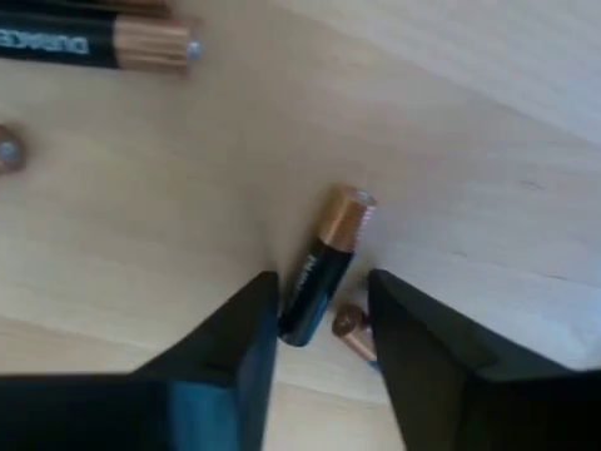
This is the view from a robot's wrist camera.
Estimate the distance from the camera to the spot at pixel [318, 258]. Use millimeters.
About 96 mm.
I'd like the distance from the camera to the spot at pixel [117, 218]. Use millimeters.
The depth is 85 mm.
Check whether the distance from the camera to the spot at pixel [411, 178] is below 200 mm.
yes
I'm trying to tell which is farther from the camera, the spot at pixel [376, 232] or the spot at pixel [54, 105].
Looks like the spot at pixel [376, 232].
